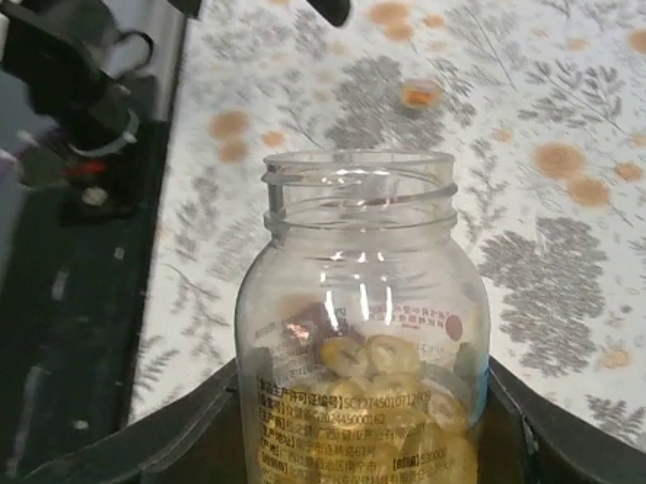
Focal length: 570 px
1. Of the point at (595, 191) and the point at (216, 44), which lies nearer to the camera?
The point at (595, 191).
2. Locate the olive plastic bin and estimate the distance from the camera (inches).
Not in this picture.
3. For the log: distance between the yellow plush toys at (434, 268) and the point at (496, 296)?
No yellow plush toys in this image.
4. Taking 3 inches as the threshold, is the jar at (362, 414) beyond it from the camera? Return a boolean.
True
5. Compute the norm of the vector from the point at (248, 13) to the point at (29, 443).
19.9 inches.
